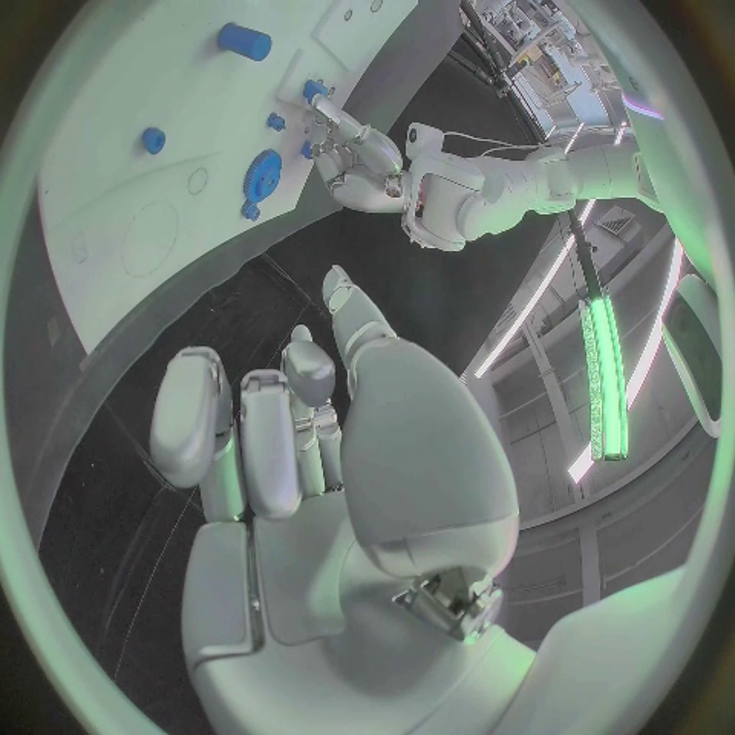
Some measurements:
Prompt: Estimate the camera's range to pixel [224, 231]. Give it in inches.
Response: 8.7 in

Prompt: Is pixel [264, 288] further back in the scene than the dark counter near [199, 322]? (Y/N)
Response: Y

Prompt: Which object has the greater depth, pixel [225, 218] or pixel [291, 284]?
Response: Pixel [291, 284]

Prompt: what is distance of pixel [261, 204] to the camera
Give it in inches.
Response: 10.3 in

